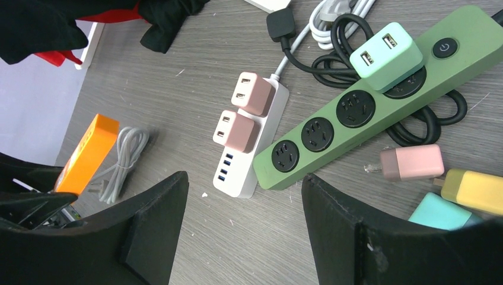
If a grayscale depth render shows close things white and distant things black, which would be whiter, the white power strip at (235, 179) or the yellow plug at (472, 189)?
The yellow plug

Which way would a fan aimed from the white power strip at the yellow plug push the air, right or left as seen by the camera?
Right

In image coordinates where x increases rightward, what sign, positive or negative, does the horizontal displacement from the yellow plug to the white power strip have?
Negative

